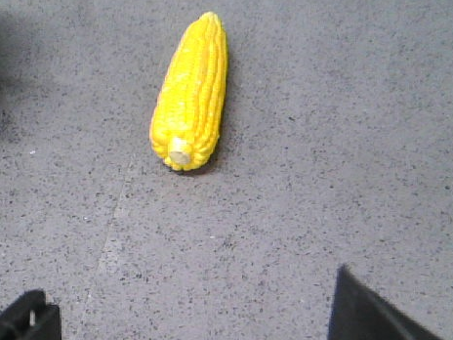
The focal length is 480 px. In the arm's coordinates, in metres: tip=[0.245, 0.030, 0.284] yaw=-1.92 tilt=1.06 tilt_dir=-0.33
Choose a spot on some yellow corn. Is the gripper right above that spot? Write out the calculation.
Yellow corn: at (185, 124)
Going straight down, the gripper lands: below the picture
Offset right in the picture: about -0.008 m
Offset up in the picture: about 0.203 m
Picture right, in the arm's axes = (cos(yaw), sin(yaw)) = (cos(-1.92), sin(-1.92)) = (-0.342, -0.940)
Picture up, in the arm's axes = (-sin(yaw), cos(yaw)) = (0.940, -0.342)
Move = offset right * picture right + offset up * picture up = -0.008 * (-0.342, -0.940) + 0.203 * (0.940, -0.342) = (0.194, -0.062) m
Goal = tip + move = (0.245, 0.030) + (0.194, -0.062) = (0.439, -0.032) m
Length of the move = sqrt(0.194^2 + (-0.062)^2) = 0.204 m
Lined up (within 0.02 m)? 0.204 >= 0.02, so no
